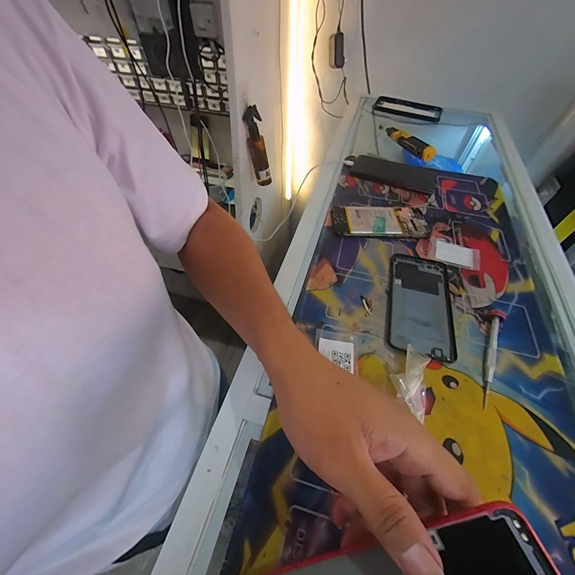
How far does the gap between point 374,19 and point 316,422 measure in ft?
2.715

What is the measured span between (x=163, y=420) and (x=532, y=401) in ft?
1.225

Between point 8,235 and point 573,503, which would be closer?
point 8,235

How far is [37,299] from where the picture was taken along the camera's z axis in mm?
143

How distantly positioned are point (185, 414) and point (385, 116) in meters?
0.864

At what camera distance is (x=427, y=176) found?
20.30 inches

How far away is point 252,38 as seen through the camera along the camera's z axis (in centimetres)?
50.9

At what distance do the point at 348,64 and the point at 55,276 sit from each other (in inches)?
32.97

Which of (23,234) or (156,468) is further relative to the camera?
(156,468)

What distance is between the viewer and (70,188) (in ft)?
0.545

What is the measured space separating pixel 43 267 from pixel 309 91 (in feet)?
2.848

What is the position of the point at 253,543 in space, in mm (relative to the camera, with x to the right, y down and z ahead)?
(-27, 199, 207)

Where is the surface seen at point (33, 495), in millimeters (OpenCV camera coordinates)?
(-139, 114, 146)

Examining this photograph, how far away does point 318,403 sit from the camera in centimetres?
16.1

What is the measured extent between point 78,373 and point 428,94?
0.881 m

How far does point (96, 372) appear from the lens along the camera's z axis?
0.580 feet

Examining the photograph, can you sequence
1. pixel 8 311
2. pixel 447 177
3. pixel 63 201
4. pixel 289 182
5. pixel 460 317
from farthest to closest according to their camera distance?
pixel 289 182 > pixel 447 177 > pixel 460 317 > pixel 63 201 > pixel 8 311

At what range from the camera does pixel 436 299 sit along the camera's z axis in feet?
1.128

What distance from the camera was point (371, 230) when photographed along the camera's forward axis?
1.353 ft

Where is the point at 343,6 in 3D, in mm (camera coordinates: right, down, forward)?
(127, -634, 599)

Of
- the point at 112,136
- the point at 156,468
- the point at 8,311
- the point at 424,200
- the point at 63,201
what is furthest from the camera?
the point at 424,200

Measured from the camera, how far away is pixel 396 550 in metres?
0.128
